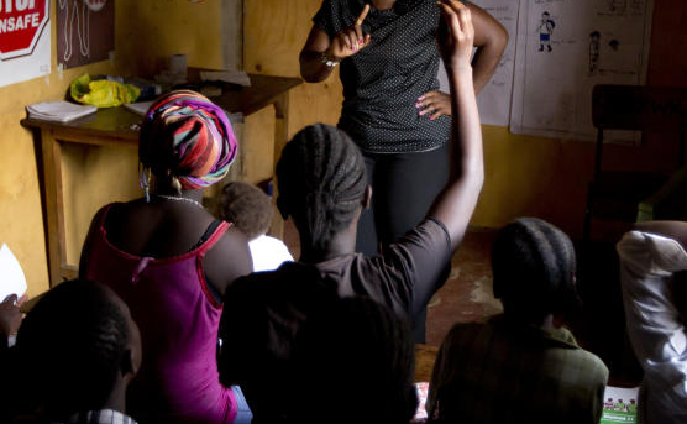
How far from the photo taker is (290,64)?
4953mm

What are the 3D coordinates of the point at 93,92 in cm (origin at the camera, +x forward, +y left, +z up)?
(368, 95, 46)

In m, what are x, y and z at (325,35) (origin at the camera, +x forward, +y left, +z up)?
(3.07, 0.06, 0.57)

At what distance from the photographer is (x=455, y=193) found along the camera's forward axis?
1.71 meters

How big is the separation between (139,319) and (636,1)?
321 cm

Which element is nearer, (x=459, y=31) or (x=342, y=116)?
(x=459, y=31)

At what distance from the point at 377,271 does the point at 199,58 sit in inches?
132

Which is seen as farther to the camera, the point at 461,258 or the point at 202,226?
the point at 461,258

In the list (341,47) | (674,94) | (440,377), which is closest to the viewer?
(440,377)

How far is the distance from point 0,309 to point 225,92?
2.09m

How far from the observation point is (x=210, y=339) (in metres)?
1.84

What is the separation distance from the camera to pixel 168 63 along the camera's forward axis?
14.0ft

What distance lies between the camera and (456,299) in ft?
13.1

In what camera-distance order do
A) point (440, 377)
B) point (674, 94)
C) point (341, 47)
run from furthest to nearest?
point (674, 94) > point (341, 47) > point (440, 377)

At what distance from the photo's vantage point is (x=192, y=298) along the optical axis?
1758 millimetres

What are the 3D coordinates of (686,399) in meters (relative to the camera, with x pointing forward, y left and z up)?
(1.63, -0.59, -0.32)

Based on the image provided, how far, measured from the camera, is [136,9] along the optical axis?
13.6ft

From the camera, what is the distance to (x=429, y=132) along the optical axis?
2.98m

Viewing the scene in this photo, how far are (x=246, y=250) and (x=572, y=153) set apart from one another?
3.05m

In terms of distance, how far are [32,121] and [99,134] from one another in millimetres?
287

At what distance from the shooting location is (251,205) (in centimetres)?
250

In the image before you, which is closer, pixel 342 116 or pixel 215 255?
pixel 215 255

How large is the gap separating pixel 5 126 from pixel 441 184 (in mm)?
1559
